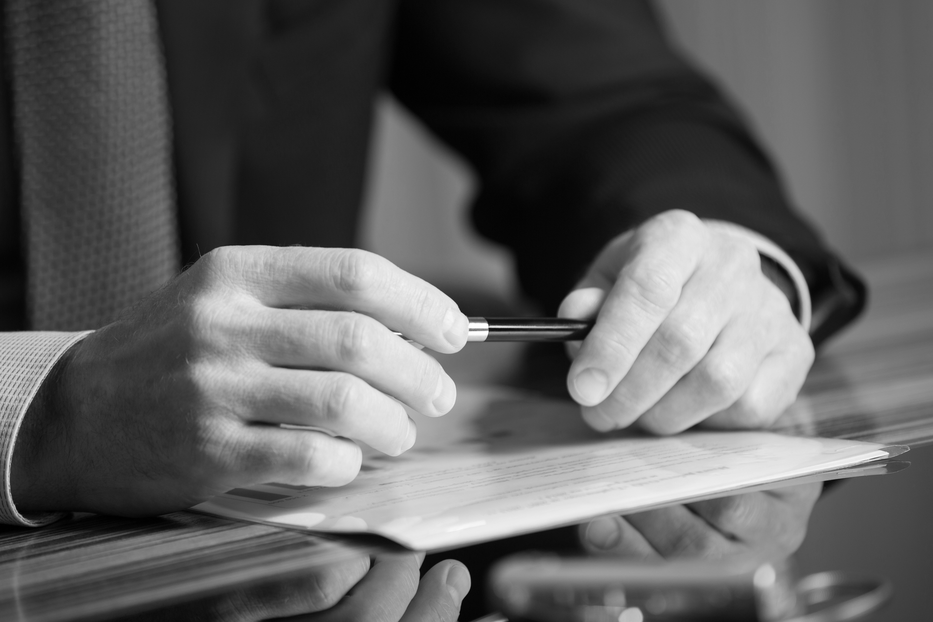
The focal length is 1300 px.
To grasp the black pen at (x=526, y=328), what opening width is needed?

8 mm

